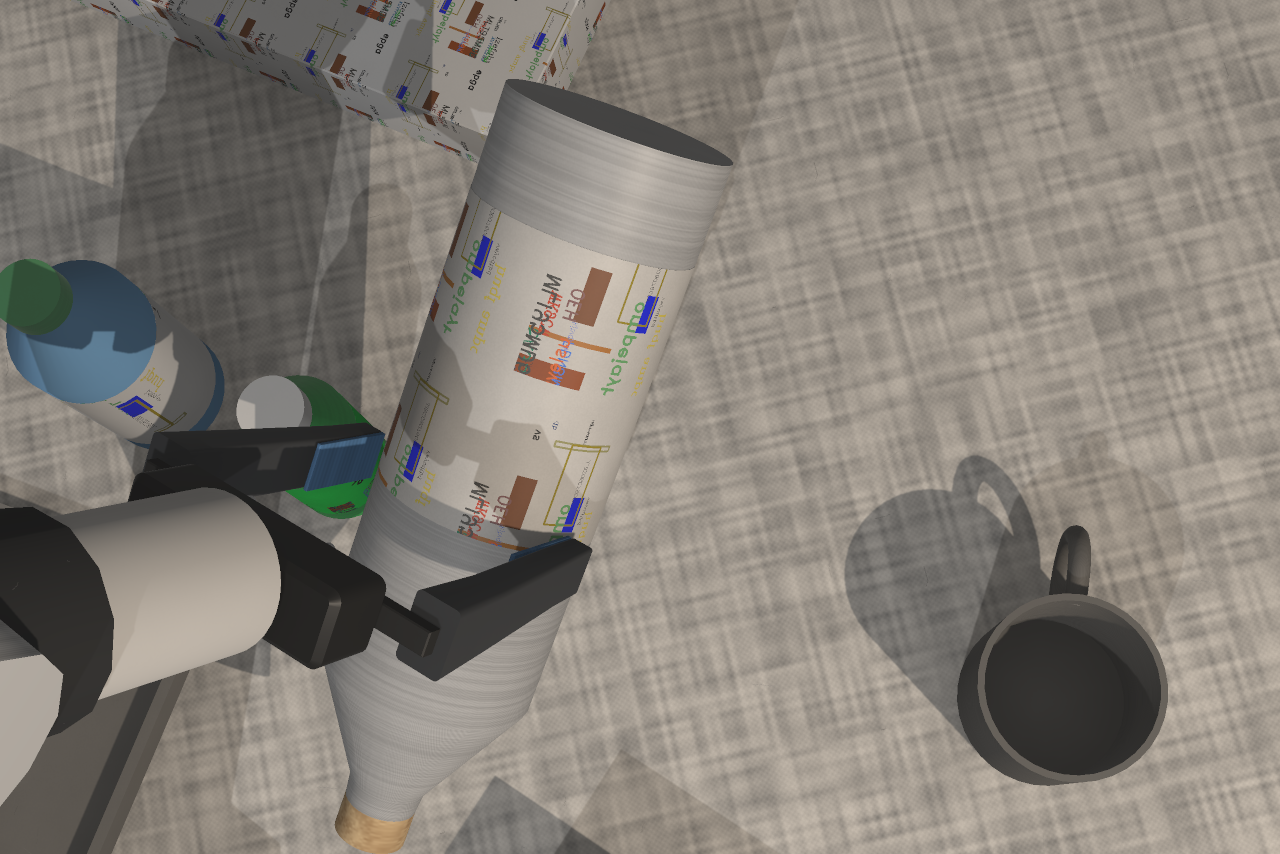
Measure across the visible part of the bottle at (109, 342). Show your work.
Physical size: about 6.2 cm
Edges: (71, 406), (141, 290)
Size in the image = sqrt((141 - 71)^2 + (406 - 290)^2) = 135 px
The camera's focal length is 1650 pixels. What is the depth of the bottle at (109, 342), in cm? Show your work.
Depth = focal length * physical size / size in the image = 1650 * 6.2 / 135 = 75.8 cm
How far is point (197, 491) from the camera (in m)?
0.497
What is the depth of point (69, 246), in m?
0.883
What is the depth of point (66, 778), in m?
0.815
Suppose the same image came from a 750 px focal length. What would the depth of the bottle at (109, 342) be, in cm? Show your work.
Depth = focal length * physical size / size in the image = 750 * 6.2 / 135 = 34.4 cm
